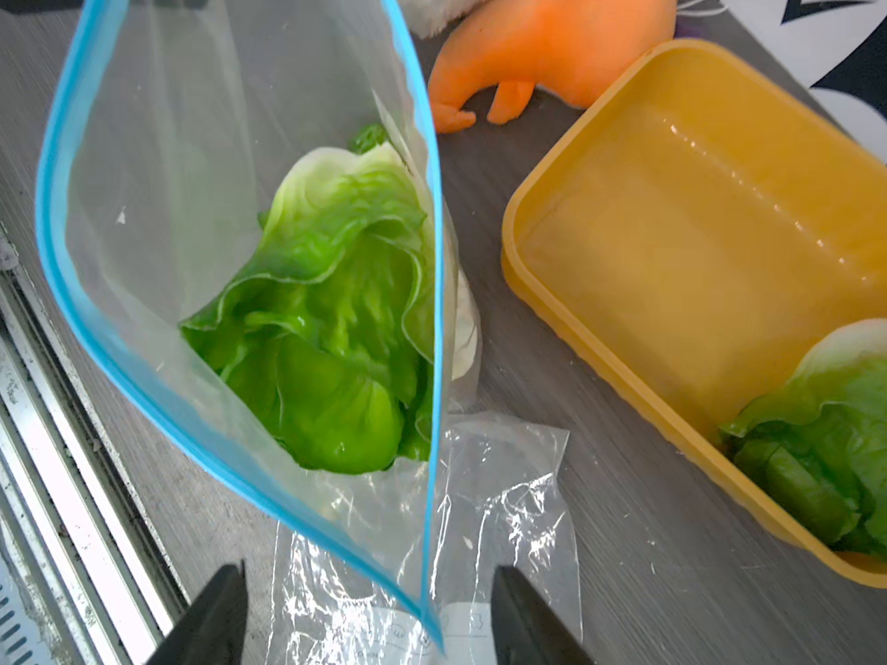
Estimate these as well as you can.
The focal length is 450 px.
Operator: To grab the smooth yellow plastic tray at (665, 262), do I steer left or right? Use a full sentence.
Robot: Relative to the end effector, the smooth yellow plastic tray at (665, 262) falls on the right.
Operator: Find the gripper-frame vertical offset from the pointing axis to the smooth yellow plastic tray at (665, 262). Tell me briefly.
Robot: Go 3.4 centimetres down.
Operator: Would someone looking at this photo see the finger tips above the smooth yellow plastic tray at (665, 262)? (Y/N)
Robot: N.
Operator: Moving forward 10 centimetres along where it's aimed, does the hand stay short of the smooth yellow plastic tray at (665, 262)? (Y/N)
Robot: Y
